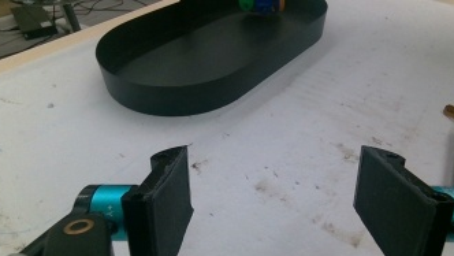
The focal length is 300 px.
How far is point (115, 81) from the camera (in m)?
0.246
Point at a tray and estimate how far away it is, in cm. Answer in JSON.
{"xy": [186, 58], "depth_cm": 32.1}
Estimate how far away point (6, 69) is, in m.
0.322
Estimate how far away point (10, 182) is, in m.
0.203
